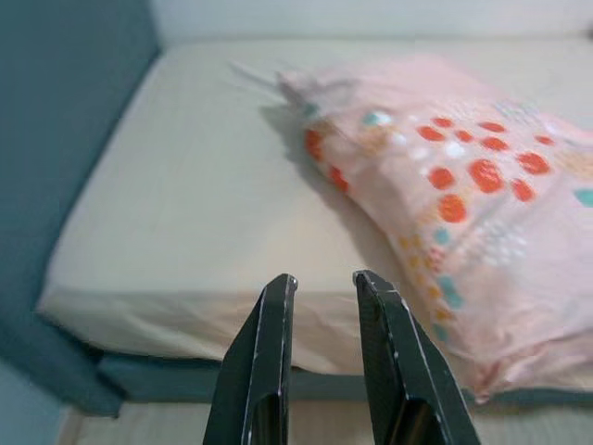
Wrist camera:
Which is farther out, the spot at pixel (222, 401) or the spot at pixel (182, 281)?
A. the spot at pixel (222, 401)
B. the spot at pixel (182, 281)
B
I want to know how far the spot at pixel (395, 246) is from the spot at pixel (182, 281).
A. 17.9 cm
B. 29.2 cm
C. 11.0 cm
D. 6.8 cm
B
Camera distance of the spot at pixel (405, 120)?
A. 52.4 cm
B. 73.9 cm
A
